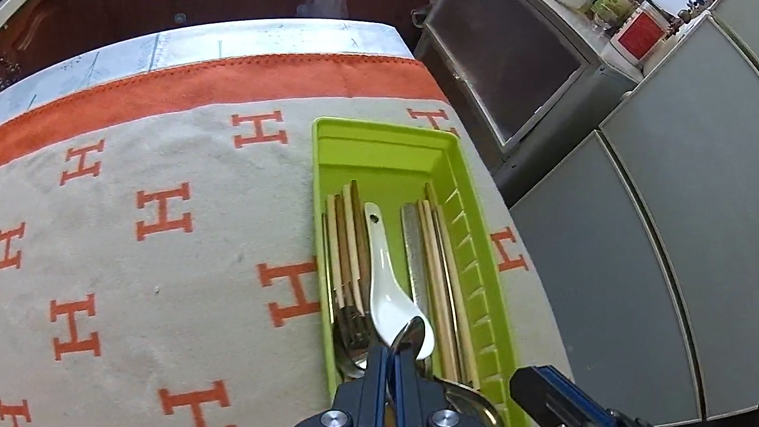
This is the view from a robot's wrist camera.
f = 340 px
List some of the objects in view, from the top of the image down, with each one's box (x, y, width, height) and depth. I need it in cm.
1. wooden chopstick: [351, 180, 20, 133], 24.2 cm
2. wooden chopstick: [426, 182, 54, 208], 22.6 cm
3. wooden chopstick: [342, 184, 22, 129], 23.9 cm
4. wooden chopstick: [326, 195, 19, 117], 23.5 cm
5. wooden chopstick: [418, 199, 42, 182], 23.4 cm
6. white ceramic spoon: [364, 202, 70, 158], 20.4 cm
7. metal fork: [333, 305, 44, 73], 20.0 cm

